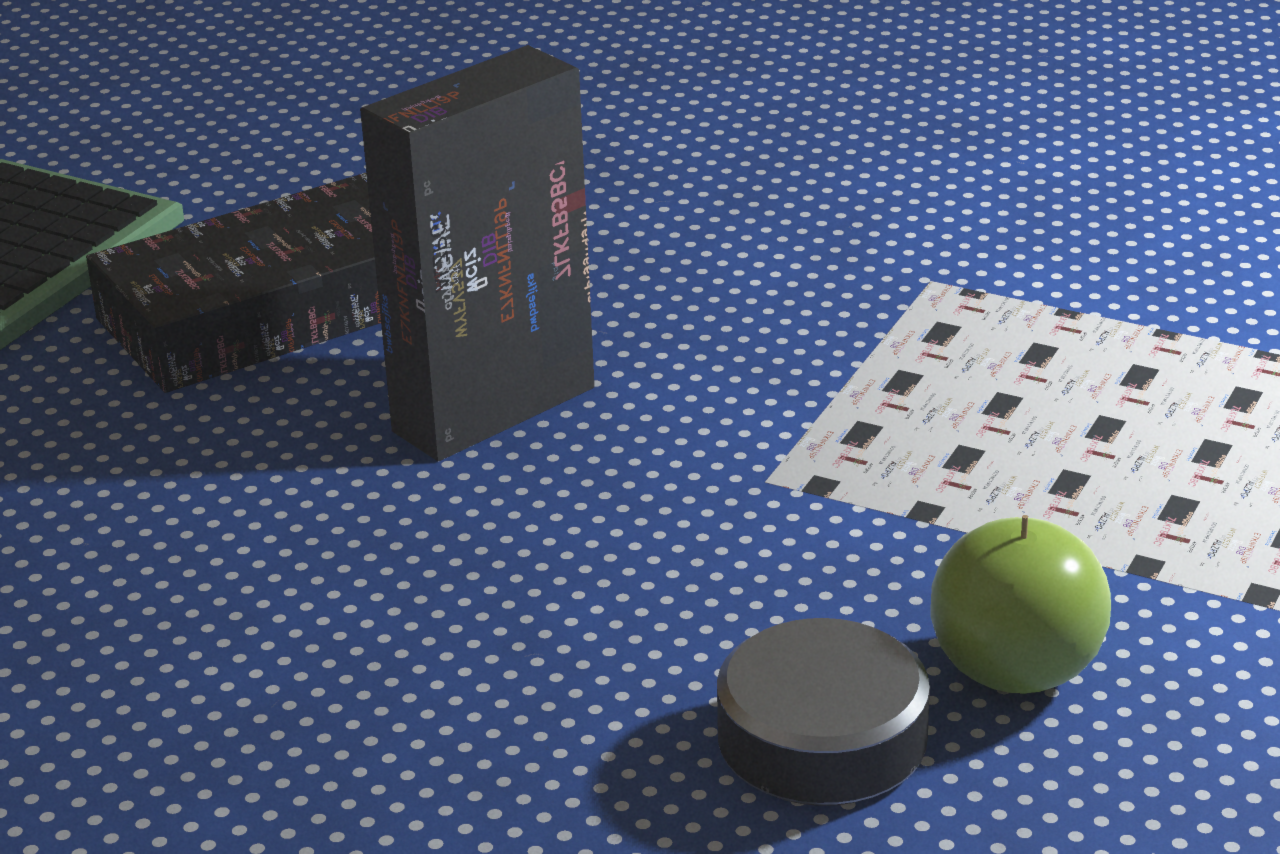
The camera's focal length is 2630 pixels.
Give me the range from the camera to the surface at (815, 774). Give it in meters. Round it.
Its depth is about 1.0 meters.
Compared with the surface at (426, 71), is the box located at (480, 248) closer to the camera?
yes
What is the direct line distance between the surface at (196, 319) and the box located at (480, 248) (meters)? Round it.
About 0.2 meters apart.
